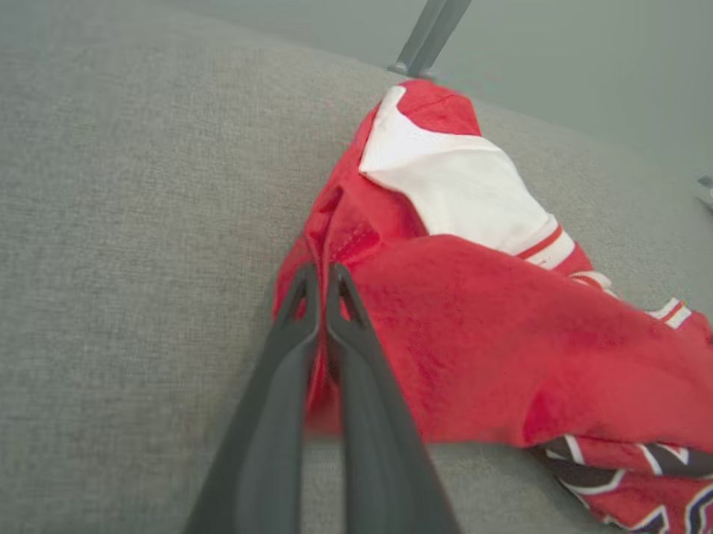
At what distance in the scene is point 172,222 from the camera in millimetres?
150

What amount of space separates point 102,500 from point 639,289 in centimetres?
33.0

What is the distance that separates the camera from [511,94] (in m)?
0.728

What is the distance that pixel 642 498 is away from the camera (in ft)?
0.500

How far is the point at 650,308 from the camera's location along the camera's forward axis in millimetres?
267

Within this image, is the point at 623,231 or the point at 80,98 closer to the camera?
the point at 80,98

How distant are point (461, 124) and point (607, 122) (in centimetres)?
78.3

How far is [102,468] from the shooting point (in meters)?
0.102

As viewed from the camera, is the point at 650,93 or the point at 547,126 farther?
the point at 650,93

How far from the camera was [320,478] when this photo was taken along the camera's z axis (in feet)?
0.419

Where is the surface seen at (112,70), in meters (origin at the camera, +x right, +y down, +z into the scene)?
(-0.137, -0.112, 0.183)

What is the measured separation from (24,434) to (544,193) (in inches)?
13.00

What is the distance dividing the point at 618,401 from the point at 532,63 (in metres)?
0.717

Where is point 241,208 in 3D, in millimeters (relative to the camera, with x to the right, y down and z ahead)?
(-55, -28, 168)

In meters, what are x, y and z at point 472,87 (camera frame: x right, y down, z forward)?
(0.222, -0.345, 0.701)

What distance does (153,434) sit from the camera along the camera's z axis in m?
0.112

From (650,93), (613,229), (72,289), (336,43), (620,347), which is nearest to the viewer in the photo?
(72,289)

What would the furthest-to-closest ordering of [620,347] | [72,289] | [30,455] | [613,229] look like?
1. [613,229]
2. [620,347]
3. [72,289]
4. [30,455]

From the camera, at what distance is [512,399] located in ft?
0.451

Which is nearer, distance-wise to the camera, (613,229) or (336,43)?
(613,229)

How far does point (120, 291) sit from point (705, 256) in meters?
0.481

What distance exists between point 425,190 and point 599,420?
118 mm

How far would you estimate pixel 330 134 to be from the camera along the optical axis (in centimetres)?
22.5
